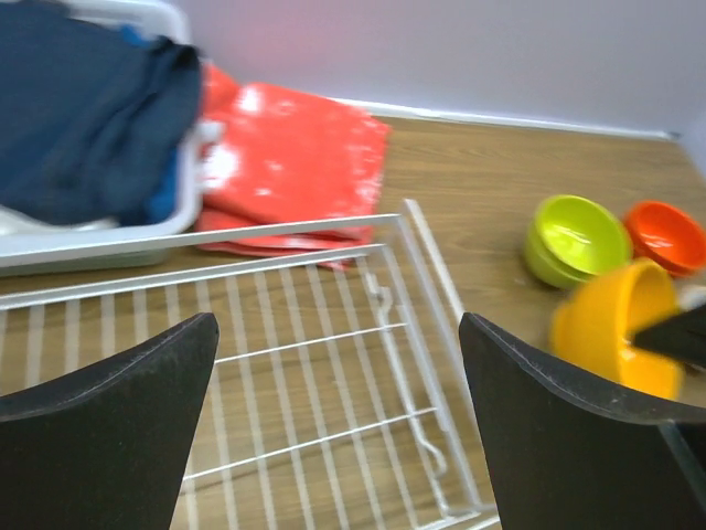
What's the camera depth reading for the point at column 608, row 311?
about 0.272 m
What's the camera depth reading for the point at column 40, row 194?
about 0.336 m
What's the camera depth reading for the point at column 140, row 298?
about 0.424 m
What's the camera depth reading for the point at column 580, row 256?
about 0.546 m
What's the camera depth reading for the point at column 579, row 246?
about 0.552 m
